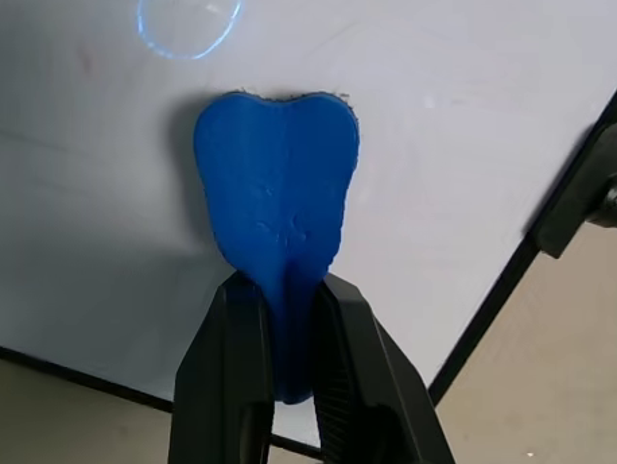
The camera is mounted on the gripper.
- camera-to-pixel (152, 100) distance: 129 millimetres
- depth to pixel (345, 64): 130 millimetres
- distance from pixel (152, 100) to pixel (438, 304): 98 millimetres
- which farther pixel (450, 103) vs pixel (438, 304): Pixel (438, 304)
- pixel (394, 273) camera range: 153 millimetres
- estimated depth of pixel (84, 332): 152 millimetres
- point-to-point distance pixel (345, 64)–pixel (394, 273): 59 millimetres
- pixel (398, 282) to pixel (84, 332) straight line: 93 millimetres
